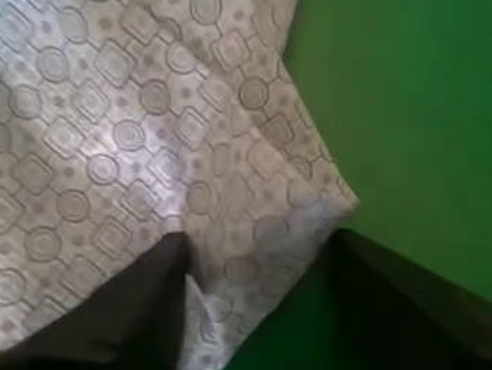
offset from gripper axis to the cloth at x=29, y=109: 6 centimeters to the left and 3 centimeters up.
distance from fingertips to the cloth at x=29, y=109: 7 centimeters.
